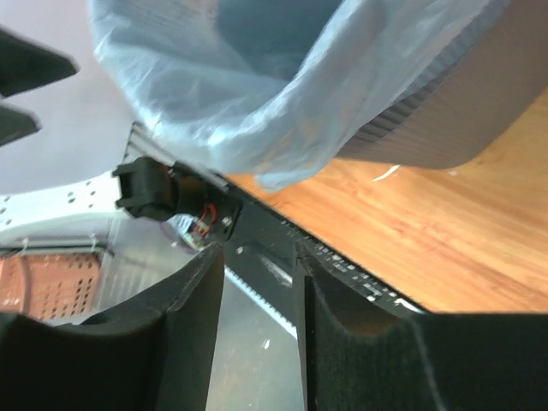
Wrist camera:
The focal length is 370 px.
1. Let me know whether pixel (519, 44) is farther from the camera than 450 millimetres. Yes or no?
no
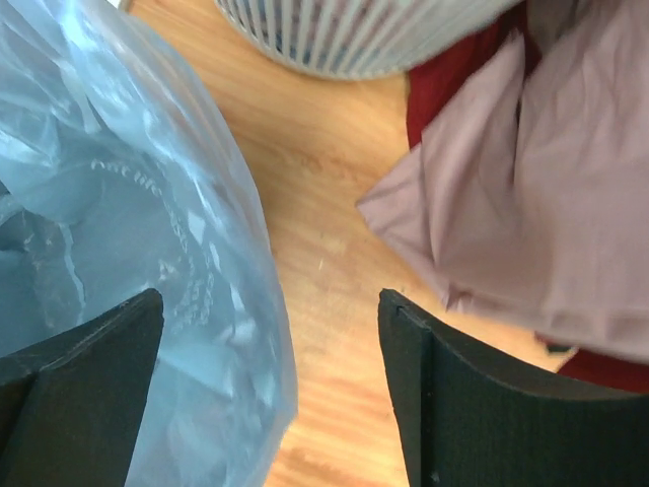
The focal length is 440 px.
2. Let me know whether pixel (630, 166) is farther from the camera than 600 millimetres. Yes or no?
no
